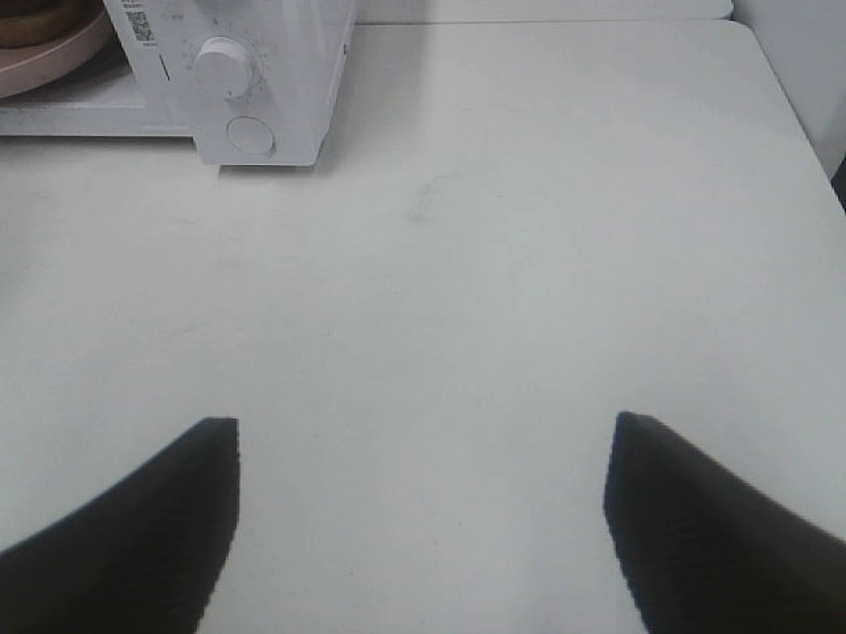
What distance separates the round button at pixel [225, 65] from the camera (cm)? No need to be exact. Return JSON.

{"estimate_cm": 43}

Could you work out how far sideways the hand has to go to line up with the round button at pixel [225, 65] (cm)? No need to be exact. Return JSON. Use signs: + is right.

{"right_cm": -12}

What vertical jog, in the tool frame, puts the fingertips in line with the round button at pixel [225, 65] (cm)? No need to be exact. Return JSON. Use signs: + is down.

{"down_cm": -6}

